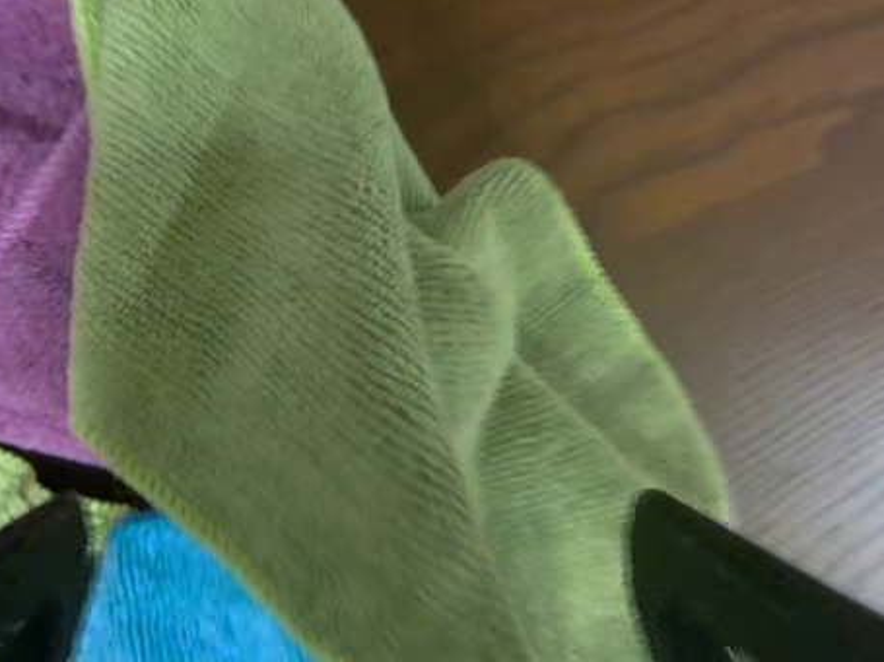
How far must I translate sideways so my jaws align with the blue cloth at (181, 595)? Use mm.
Left 35 millimeters
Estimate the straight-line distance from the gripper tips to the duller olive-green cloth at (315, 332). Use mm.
Approximately 35 millimeters
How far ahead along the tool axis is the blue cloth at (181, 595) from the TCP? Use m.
Approximately 0.022 meters
